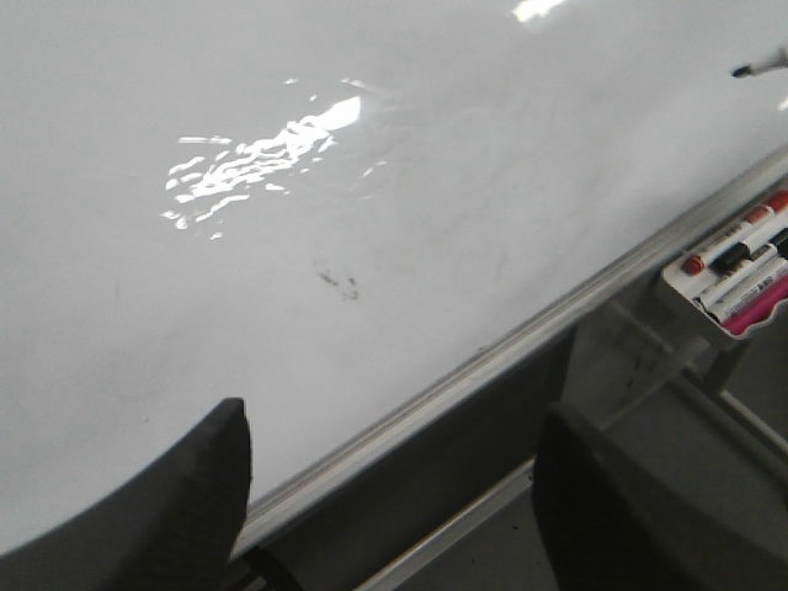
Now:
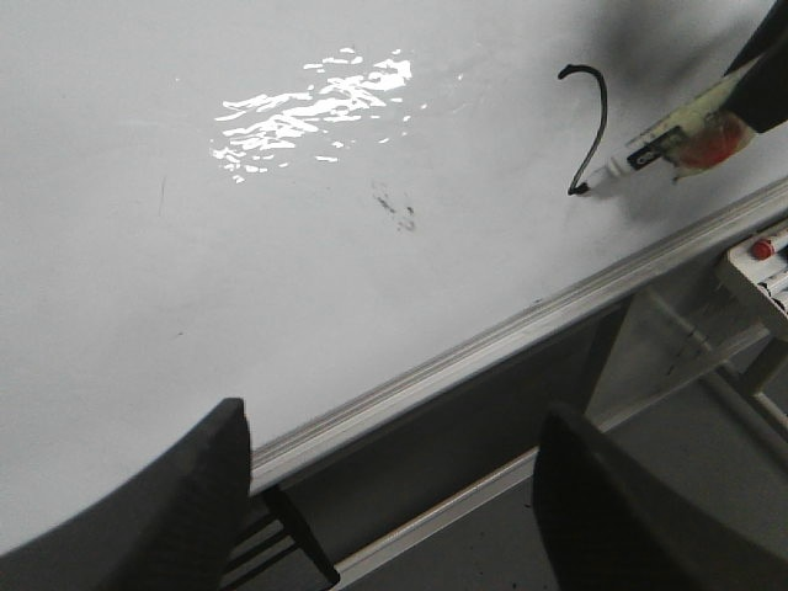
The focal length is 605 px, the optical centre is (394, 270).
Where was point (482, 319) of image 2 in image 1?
[430, 371]
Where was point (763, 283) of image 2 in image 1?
[697, 298]
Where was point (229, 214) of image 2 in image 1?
[182, 307]
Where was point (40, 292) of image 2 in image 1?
[9, 401]
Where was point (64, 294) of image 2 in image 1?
[32, 400]
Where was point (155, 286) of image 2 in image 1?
[118, 381]
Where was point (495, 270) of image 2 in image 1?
[438, 325]
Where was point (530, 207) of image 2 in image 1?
[463, 264]
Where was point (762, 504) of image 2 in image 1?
[740, 497]
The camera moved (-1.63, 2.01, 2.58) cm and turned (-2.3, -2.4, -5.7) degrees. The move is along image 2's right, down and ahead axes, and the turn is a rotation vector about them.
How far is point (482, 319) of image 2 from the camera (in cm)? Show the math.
Match in image 1: (430, 371)
Lens distortion: small
Without the rotation = (430, 371) rotated by (2.3, 2.4, 5.7) degrees = (446, 351)
Shift in x = 446 - 482 = -36 px
Pixels from centre = 446 - 394 = 52 px
Depth = (focal length * move right - pixels from centre * move ahead) / shift = (605 * (-1.63) - 52 * 2.58) / (-36) = (-986.15 - 134.16) / (-36) = -1120.31 / (-36) = 31.1 cm
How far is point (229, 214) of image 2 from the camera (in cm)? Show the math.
Match in image 1: (182, 307)
Lens distortion: small
Without the rotation = (182, 307) rotated by (2.3, 2.4, 5.7) degrees = (209, 263)
Shift in y = 263 - 214 = 49 px
Pixels from centre = 263 - 270 = -7 px
Depth = (focal length * move down - pixels from centre * move ahead) / shift = (605 * 2.01 - (-7) * 2.58) / 49 = (1216.05 - (-18.06)) / 49 = 1234.11 / 49 = 25.2 cm
